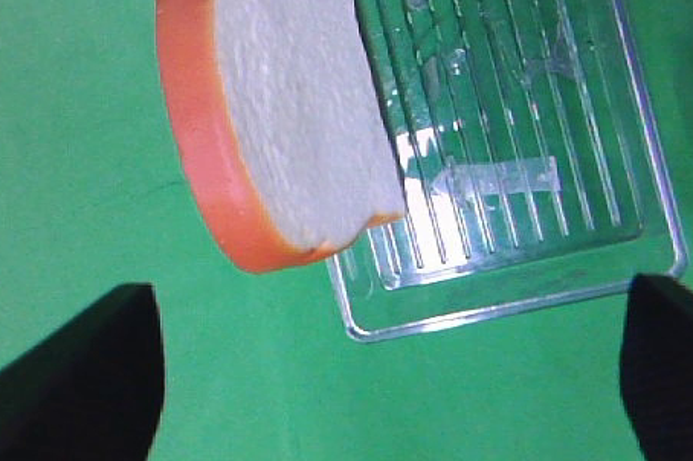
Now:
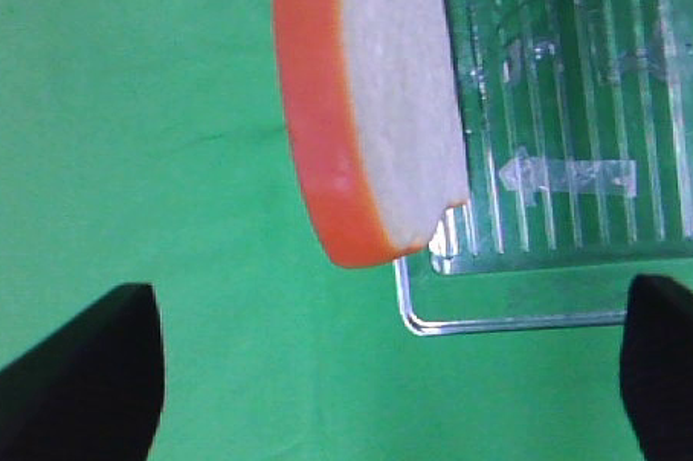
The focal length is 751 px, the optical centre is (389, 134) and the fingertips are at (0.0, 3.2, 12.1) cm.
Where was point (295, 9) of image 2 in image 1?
[173, 38]
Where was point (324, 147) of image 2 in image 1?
[209, 159]
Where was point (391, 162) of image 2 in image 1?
[283, 169]
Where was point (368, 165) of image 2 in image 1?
[252, 169]
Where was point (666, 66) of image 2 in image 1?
[571, 64]
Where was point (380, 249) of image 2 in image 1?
[276, 248]
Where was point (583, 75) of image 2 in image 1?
[498, 82]
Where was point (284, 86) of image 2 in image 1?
[170, 108]
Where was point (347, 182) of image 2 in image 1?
[234, 188]
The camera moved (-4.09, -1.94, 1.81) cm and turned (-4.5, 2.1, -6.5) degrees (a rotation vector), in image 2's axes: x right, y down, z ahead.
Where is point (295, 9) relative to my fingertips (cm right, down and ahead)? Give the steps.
Same point in image 1: (173, 38)
Lens distortion: small
With the camera's turn undone = (173, 38) rotated by (4.5, -2.1, 6.5) degrees = (156, -50)
Parallax in x = 156 - 295 = -139 px
Pixels from centre = 156 - 389 = -233 px
Depth = (focal length * move right - pixels from centre * move ahead) / parallax = (751 * (-4.09) - (-233) * 1.81) / (-139) = (-3071.59 - (-421.73)) / (-139) = -2649.86 / (-139) = 19.1 cm
Right of the camera = (x - centre x) * depth / focal length = (295 - 389) * 19.1 / 751 = -2.4 cm
Down from the camera = (y - centre y) * depth / focal length = (9 - 134) * 19.1 / 751 = -3.2 cm
Offset = (right, down, depth) - fingertips = (-2.4, -3.2, 19.1) - (0.0, 3.2, 12.1) = (-2.4, -6.4, 7.0) cm
Between the fingers? no
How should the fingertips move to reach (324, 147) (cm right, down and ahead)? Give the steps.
Same point in image 1: (209, 159)
Lens distortion: small
With the camera's turn undone = (209, 159) rotated by (4.5, -2.1, 6.5) degrees = (181, 78)
Parallax in x = 181 - 324 = -143 px
Pixels from centre = 181 - 389 = -208 px
Depth = (focal length * move right - pixels from centre * move ahead) / parallax = (751 * (-4.09) - (-208) * 1.81) / (-143) = (-3071.59 - (-376.48)) / (-143) = -2695.11 / (-143) = 18.8 cm
Right of the camera = (x - centre x) * depth / focal length = (324 - 389) * 18.8 / 751 = -1.6 cm
Down from the camera = (y - centre y) * depth / focal length = (147 - 134) * 18.8 / 751 = 0.3 cm
Offset = (right, down, depth) - fingertips = (-1.6, 0.3, 18.8) - (0.0, 3.2, 12.1) = (-1.6, -2.9, 6.7) cm
Between the fingers? no
